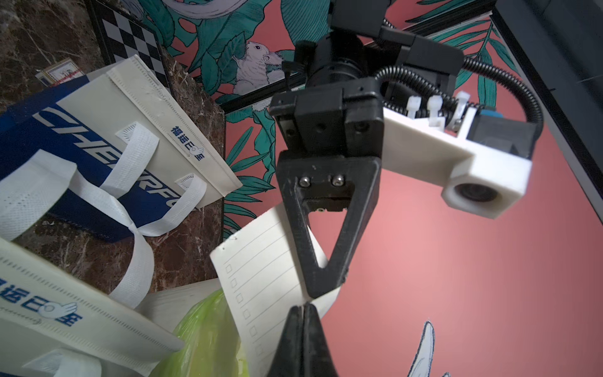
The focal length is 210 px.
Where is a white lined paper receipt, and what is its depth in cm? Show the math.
Pixel: (256, 264)
Opposite edges: (228, 304), (302, 280)
Size in the image = sqrt((302 - 228)^2 + (304 - 280)^2) = 78 px
True size: about 4.8 cm
Depth = focal length * true size / size in the image = 210 * 4.8 / 78 = 12.9 cm
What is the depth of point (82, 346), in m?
0.139
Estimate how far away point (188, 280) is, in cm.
53.2
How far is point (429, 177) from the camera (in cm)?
14.5
